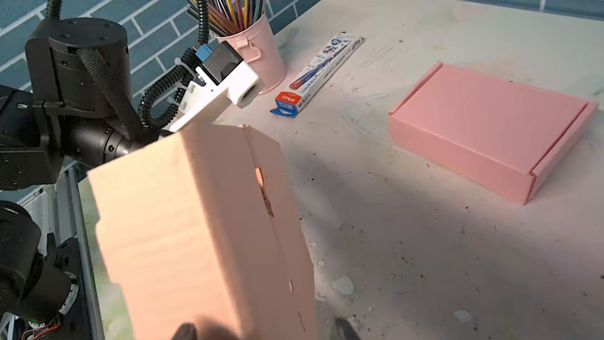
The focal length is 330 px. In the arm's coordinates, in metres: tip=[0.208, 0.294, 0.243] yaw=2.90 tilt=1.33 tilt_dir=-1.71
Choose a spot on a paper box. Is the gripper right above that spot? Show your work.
Paper box: pixel (197, 227)
Where the gripper would land: (255, 338)
Gap right in the picture ≈ -0.007 m
Gap up in the picture ≈ 0.020 m
Picture right, in the arm's axes = (cos(yaw), sin(yaw)) = (cos(2.90), sin(2.90)) = (-0.971, 0.239)
Picture up, in the arm's axes = (-sin(yaw), cos(yaw)) = (-0.239, -0.971)
Move = gap right × picture right + gap up × picture up = -0.007 × (-0.971, 0.239) + 0.020 × (-0.239, -0.971) = (0.002, -0.021) m
Target = tip + move = (0.208, 0.294) + (0.002, -0.021) = (0.210, 0.273) m
Length of the move = √(0.002² + (-0.021)²) = 0.021 m
Lined up (within 0.02 m)? 0.021 ≥ 0.02, so no
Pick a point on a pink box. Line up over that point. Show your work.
Pink box: pixel (495, 128)
Where the gripper would land: (255, 338)
Gap right in the picture ≈ 0.188 m
Gap up in the picture ≈ 0.221 m
Picture right, in the arm's axes = (cos(yaw), sin(yaw)) = (cos(2.90), sin(2.90)) = (-0.971, 0.239)
Picture up, in the arm's axes = (-sin(yaw), cos(yaw)) = (-0.239, -0.971)
Move = gap right × picture right + gap up × picture up = 0.188 × (-0.971, 0.239) + 0.221 × (-0.239, -0.971) = (-0.235, -0.170) m
Target = tip + move = (0.208, 0.294) + (-0.235, -0.170) = (-0.027, 0.124) m
Length of the move = √((-0.235)² + (-0.170)²) = 0.290 m
Lined up already (within 0.02 m)? 0.290 ≥ 0.02, so no
